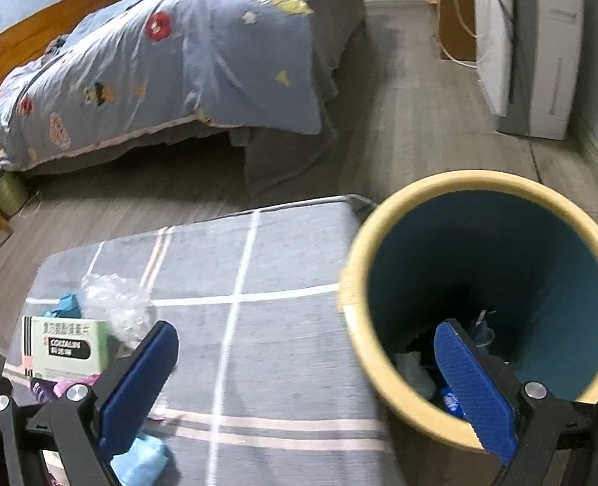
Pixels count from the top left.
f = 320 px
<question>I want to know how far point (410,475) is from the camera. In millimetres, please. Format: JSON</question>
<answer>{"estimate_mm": 326}</answer>
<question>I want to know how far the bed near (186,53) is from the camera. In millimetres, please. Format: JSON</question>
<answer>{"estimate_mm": 563}</answer>
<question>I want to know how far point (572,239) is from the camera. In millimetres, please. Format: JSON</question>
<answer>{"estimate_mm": 230}</answer>
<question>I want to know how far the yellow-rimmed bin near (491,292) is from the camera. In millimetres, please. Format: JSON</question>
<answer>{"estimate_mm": 362}</answer>
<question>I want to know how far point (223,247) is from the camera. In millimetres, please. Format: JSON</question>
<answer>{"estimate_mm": 346}</answer>
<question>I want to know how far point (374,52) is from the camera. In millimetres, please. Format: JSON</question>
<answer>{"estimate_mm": 1328}</answer>
